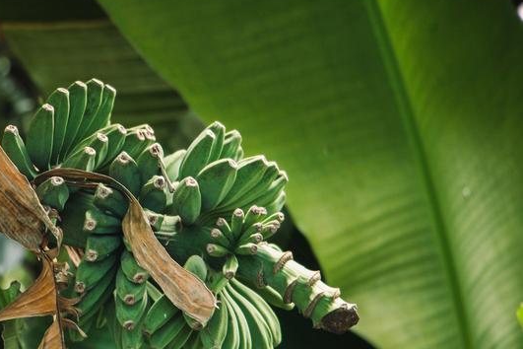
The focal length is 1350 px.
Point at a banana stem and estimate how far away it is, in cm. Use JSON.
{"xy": [298, 288], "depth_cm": 172.9}
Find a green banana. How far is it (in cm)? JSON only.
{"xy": [59, 120], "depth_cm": 185.3}
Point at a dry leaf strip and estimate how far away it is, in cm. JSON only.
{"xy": [150, 249], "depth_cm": 168.1}
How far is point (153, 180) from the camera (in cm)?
175.9
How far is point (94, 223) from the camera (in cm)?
174.2
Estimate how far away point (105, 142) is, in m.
1.795
